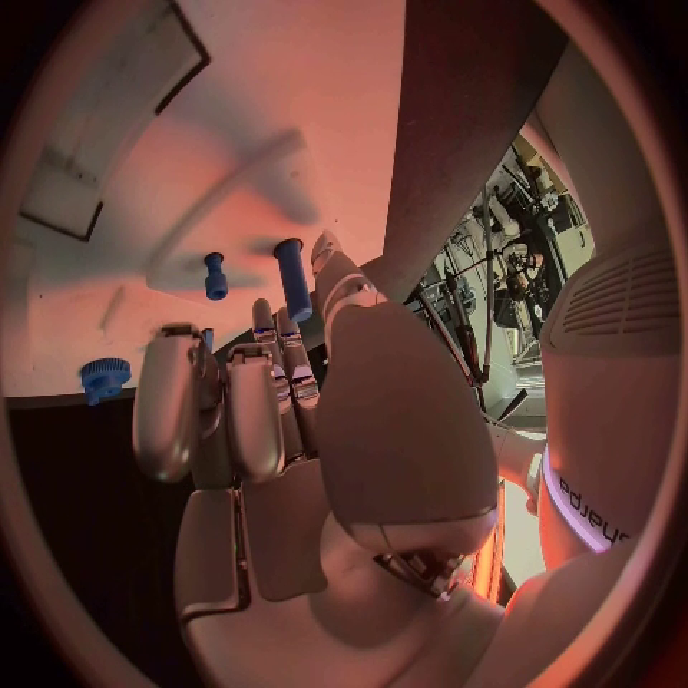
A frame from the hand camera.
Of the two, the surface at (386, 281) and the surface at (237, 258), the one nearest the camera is the surface at (237, 258).
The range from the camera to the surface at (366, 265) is 23.8 cm.
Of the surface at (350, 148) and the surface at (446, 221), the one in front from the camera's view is the surface at (350, 148).
